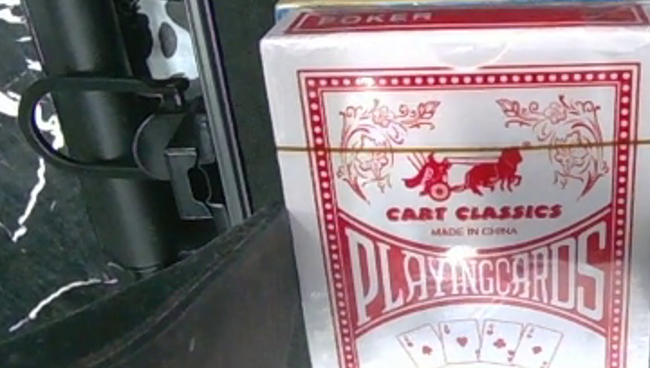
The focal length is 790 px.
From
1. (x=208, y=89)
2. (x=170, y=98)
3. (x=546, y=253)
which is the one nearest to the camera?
(x=546, y=253)

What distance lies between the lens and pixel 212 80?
0.16 meters

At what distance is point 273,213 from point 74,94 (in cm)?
9.2

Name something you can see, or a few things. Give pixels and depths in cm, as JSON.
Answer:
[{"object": "red deck", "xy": [468, 193], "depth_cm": 13.1}]

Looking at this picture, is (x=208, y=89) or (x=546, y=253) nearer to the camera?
(x=546, y=253)

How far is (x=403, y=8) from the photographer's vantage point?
0.13 m

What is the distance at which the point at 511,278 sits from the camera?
0.14 meters

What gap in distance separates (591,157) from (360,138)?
0.125 feet

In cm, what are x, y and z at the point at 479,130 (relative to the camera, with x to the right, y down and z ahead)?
(2.5, -0.9, 12.4)

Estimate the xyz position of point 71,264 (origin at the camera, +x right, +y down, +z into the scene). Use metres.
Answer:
(-0.077, 0.024, 0.269)

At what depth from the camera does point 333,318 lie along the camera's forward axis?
5.89 inches

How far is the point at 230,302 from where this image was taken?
109 millimetres

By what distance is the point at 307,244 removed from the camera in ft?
0.47

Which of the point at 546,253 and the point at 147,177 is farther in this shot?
the point at 147,177

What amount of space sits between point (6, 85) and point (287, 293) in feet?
0.45

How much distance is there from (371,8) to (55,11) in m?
0.09

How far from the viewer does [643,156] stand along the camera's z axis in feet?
0.40

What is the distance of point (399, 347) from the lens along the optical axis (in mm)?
150
